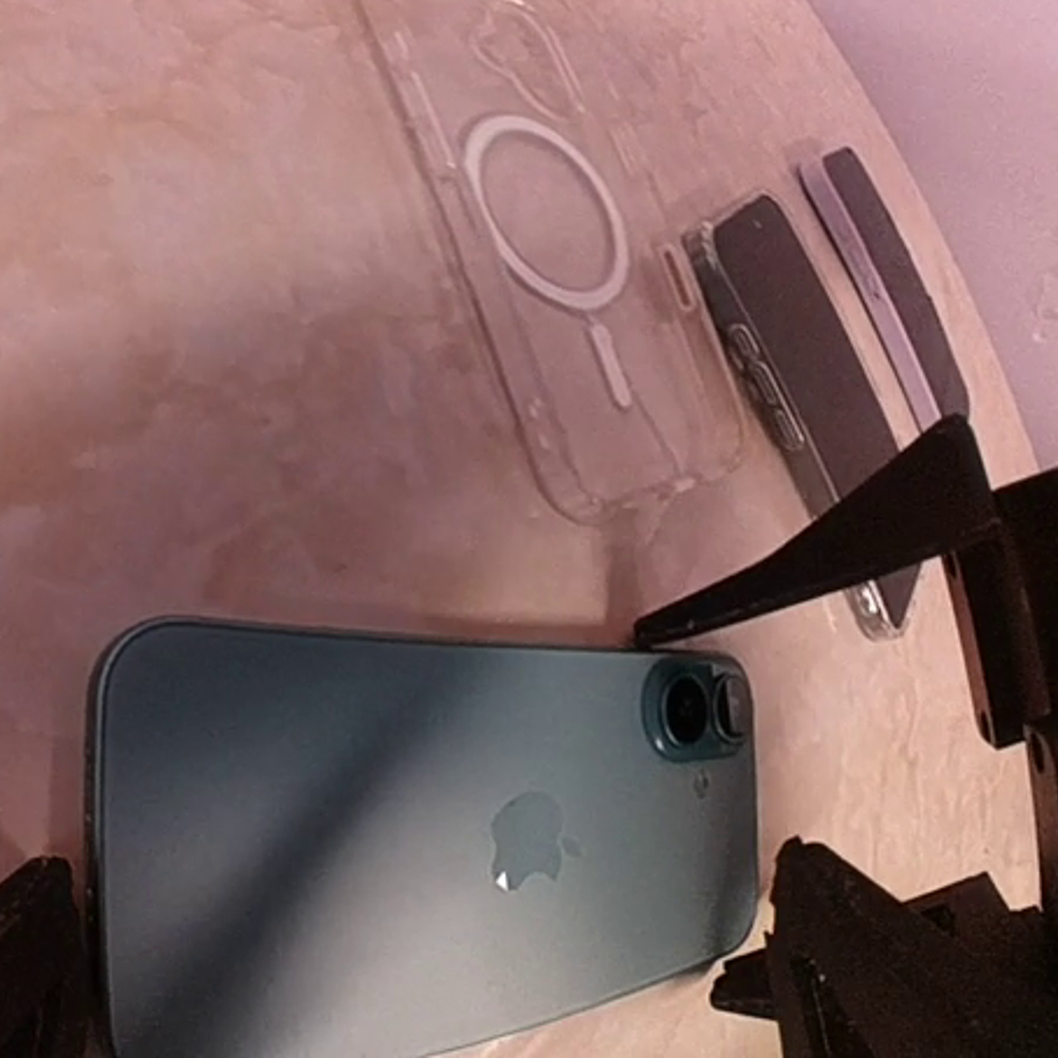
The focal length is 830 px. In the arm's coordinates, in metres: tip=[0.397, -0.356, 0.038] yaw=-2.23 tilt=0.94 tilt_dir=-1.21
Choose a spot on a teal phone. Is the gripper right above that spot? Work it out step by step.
Teal phone: pixel (413, 840)
Where the gripper would land: (338, 886)
Error right in the picture ≈ 0.014 m
Error up in the picture ≈ 0.006 m
Picture right, in the arm's axes = (cos(yaw), sin(yaw)) = (cos(-2.23), sin(-2.23)) = (-0.612, -0.790)
Picture up, in the arm's axes = (-sin(yaw), cos(yaw)) = (0.790, -0.612)
Move = error right × picture right + error up × picture up = 0.014 × (-0.612, -0.790) + 0.006 × (0.790, -0.612) = (-0.004, -0.015) m
New position = tip + move = (0.397, -0.356) + (-0.004, -0.015) = (0.393, -0.371) m
Distance to move = √((-0.004)² + (-0.015)²) = 0.016 m
Lined up (within 0.02 m)? 0.016 < 0.02, so yes
